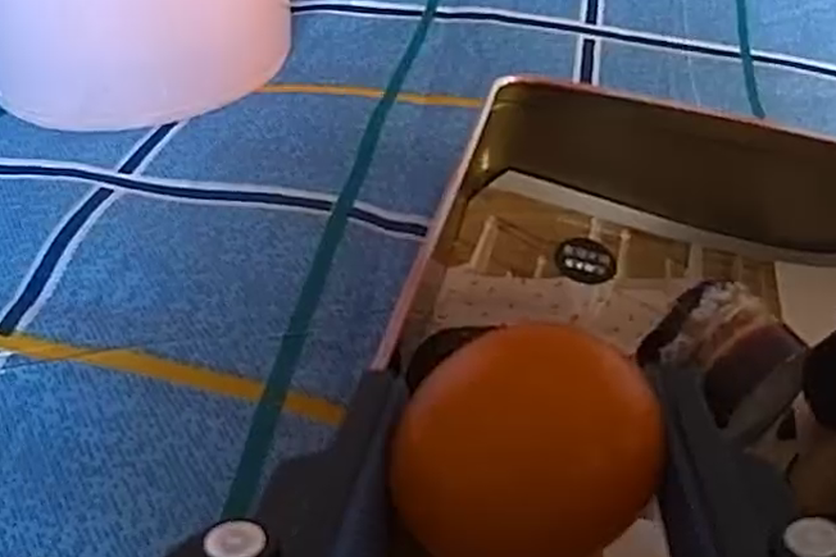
> Am I right that the small orange at (531, 442) is wider than 8 cm?
A: Yes
B: No
B
> For this image, determine the depth of the small orange at (531, 442).
A: 20.6 cm
B: 44.5 cm
C: 4.4 cm
D: 9.5 cm
D
